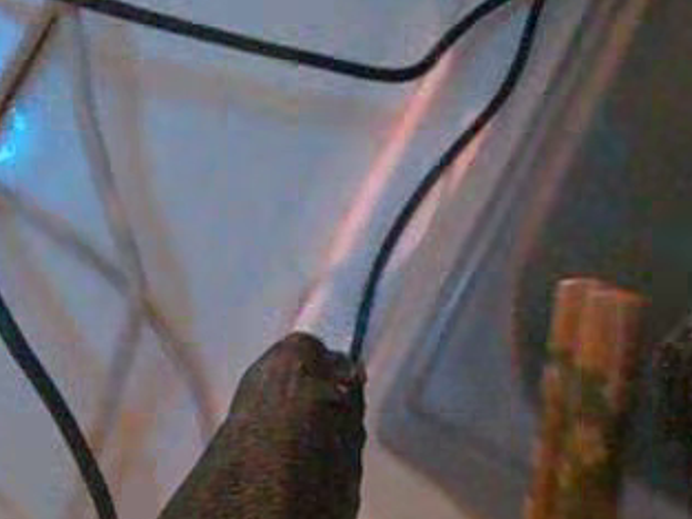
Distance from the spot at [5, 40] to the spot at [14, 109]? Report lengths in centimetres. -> About 3.1 centimetres, straight-line.
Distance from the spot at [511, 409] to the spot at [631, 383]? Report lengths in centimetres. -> About 21.5 centimetres, straight-line.
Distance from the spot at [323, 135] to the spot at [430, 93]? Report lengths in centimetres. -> About 5.9 centimetres, straight-line.
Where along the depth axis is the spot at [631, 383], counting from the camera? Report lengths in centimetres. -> The spot at [631, 383] sits about 9.8 centimetres away.
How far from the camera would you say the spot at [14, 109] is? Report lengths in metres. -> Depth: 0.410 metres.
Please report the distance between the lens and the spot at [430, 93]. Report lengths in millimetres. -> Its depth is about 457 millimetres.
